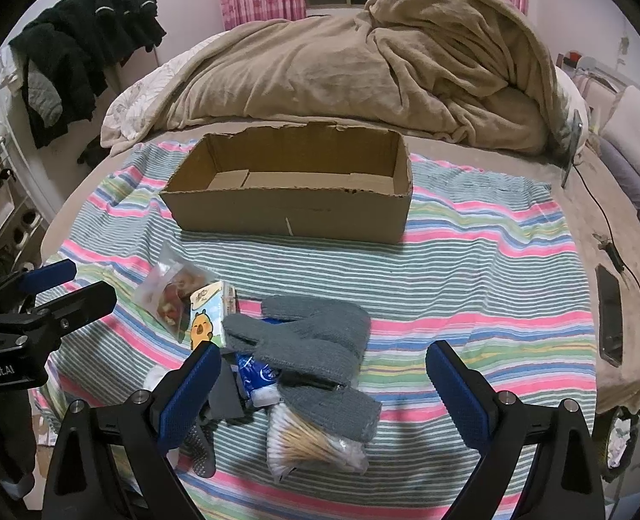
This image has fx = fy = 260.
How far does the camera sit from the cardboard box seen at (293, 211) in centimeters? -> 23.5 cm.
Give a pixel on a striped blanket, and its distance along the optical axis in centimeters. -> (476, 261), 22.3 cm
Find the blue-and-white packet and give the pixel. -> (257, 374)
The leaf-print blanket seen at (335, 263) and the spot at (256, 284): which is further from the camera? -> Can't see any leaf-print blanket.
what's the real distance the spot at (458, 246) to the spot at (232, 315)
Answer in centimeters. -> 22.2 cm.
